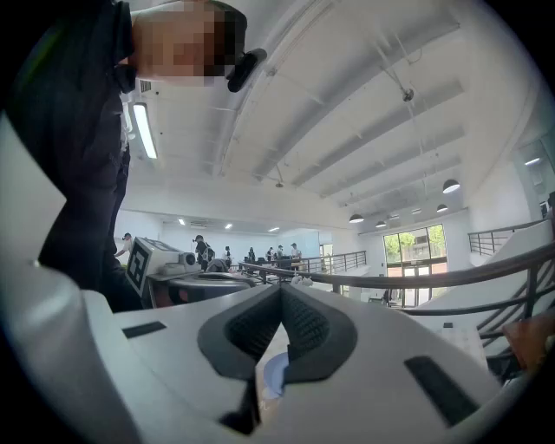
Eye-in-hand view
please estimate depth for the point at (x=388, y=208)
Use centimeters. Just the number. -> 513.4
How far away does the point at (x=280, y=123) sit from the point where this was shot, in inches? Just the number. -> 89.9
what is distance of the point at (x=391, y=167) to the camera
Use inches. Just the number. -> 120.4
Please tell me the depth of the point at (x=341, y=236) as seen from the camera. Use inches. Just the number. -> 224.8
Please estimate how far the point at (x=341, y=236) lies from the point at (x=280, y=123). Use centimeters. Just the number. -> 514.9
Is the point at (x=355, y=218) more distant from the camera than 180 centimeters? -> yes
